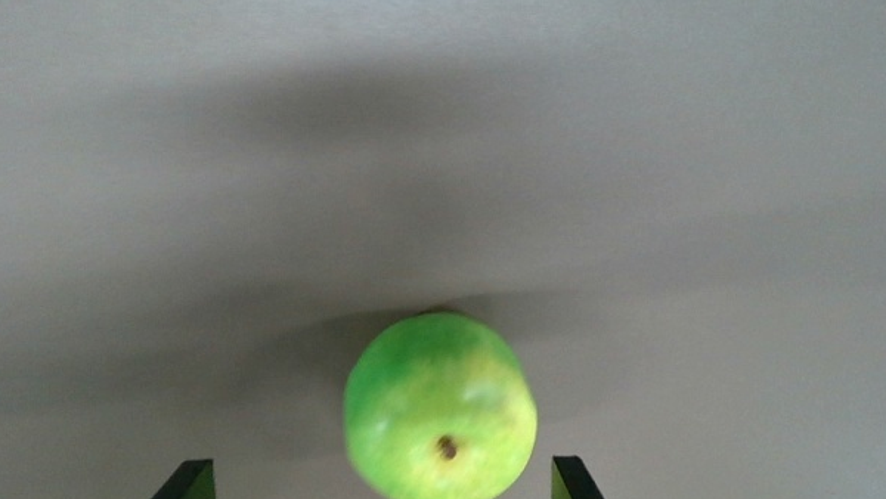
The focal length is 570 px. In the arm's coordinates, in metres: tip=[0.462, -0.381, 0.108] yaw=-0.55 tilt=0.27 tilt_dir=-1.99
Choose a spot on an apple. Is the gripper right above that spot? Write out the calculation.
Apple: at (439, 406)
Spot straight below the gripper: (386, 296)
Offset right in the picture ≈ 0.020 m
Offset up in the picture ≈ -0.019 m
Picture right, in the arm's axes = (cos(yaw), sin(yaw)) = (cos(-0.55), sin(-0.55)) = (0.853, -0.523)
Picture up, in the arm's axes = (-sin(yaw), cos(yaw)) = (0.523, 0.853)
Move = offset right × picture right + offset up × picture up = 0.020 × (0.853, -0.523) + (-0.019) × (0.523, 0.853) = (0.007, -0.027) m
Target = tip + move = (0.462, -0.381) + (0.007, -0.027) = (0.469, -0.408) m
Length of the move = √(0.007² + (-0.027)²) = 0.028 m
Lined up (within 0.02 m)? 0.028 ≥ 0.02, so no
